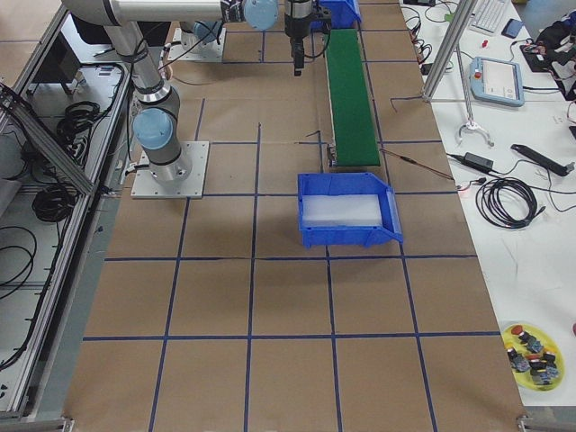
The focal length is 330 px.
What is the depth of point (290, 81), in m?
1.476
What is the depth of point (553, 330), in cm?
101.9
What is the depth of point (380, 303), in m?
0.989
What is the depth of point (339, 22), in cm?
162.8
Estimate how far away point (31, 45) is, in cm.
156.3
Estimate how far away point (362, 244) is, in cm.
107.3
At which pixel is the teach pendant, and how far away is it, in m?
(494, 80), 1.530 m
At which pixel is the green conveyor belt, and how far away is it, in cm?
(355, 140), 121.1 cm
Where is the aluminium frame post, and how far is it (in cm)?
(459, 25), 112.4 cm
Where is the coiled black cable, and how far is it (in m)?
(487, 197), 1.249 m
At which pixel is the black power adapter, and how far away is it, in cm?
(472, 160), 132.4 cm
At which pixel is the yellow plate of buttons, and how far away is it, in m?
(535, 359), 0.949 m
